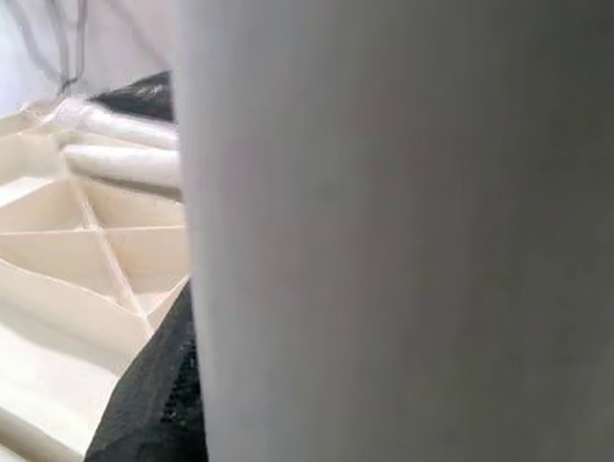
Report the depth value at the spot at (269, 19). Answer in cm.
roughly 4.7 cm
If I'm looking through this camera, how far away is the spot at (161, 439)? Answer in cm.
roughly 6.2 cm
what is distance of the spot at (377, 352) to the camera
Answer in cm.
roughly 5.4 cm
Camera-to-spot at (175, 443) range? Answer in cm.
roughly 6.2 cm
depth from camera for the spot at (589, 133)
Answer in cm.
roughly 4.4 cm
